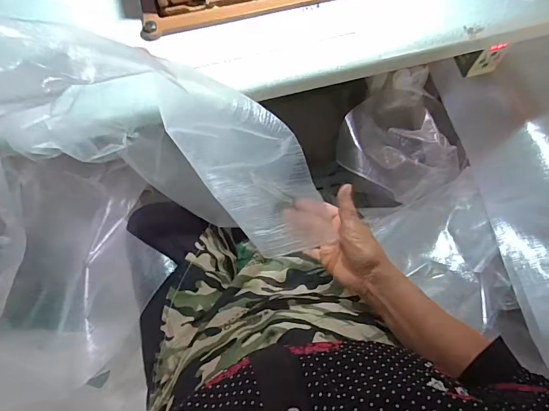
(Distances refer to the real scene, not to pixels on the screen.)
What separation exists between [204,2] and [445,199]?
0.640 meters

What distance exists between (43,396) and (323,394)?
0.417 meters

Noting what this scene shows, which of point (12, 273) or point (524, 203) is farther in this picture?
point (524, 203)

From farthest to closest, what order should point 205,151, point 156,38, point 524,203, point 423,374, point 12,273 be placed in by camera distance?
point 524,203
point 156,38
point 12,273
point 205,151
point 423,374

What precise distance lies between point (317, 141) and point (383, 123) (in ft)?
0.616

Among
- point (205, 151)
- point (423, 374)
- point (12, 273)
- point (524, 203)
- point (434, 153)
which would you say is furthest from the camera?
point (434, 153)

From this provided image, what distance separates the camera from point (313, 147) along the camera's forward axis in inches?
39.42

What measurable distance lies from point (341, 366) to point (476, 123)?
672 mm

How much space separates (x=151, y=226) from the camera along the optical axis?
63.0cm

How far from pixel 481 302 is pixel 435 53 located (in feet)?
1.850

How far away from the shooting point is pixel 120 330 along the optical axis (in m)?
0.769

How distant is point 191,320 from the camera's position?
0.504 meters

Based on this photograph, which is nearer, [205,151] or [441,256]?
[205,151]

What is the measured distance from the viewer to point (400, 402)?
0.244 metres

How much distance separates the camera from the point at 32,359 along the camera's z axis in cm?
47.3

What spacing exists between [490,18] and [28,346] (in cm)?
72.3

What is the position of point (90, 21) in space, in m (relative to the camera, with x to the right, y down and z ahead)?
(-0.225, -0.226, 0.475)

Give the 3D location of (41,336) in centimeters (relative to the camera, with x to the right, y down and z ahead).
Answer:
(-30.6, 17.4, 48.6)

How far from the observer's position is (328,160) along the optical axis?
40.42 inches

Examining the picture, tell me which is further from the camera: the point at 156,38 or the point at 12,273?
the point at 156,38

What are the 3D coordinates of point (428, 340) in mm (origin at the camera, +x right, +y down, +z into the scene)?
(166, 145, 374)

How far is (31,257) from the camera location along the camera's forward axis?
47.8 cm

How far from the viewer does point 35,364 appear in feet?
1.556
